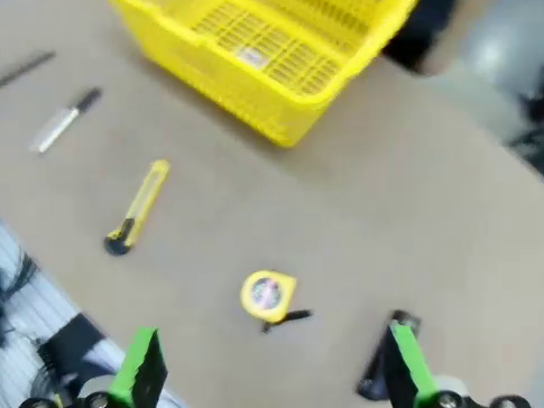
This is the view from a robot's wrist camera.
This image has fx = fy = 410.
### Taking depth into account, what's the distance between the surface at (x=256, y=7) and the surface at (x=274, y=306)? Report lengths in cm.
48.0cm

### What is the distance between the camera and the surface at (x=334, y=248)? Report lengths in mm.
530mm

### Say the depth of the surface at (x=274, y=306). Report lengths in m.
0.487m

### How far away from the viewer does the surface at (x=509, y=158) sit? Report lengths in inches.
23.1in

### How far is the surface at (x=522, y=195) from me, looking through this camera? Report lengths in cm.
56.6cm

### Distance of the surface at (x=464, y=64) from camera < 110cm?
no

